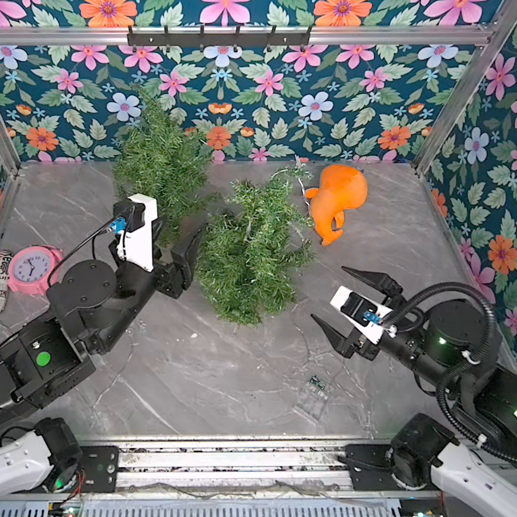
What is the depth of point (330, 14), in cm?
93.2
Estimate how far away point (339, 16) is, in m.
0.935
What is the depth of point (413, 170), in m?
1.242
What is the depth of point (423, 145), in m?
1.215
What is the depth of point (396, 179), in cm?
120.1
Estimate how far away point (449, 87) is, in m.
1.076
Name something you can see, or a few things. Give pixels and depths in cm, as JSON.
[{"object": "black coat hook rail", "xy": [167, 40], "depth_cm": 93.7}]
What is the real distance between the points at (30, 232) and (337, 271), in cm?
76.4
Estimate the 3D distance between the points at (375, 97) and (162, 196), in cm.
64.4
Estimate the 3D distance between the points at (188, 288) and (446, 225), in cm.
89.9
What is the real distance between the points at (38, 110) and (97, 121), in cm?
15.5
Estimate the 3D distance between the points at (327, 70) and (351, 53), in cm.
6.6
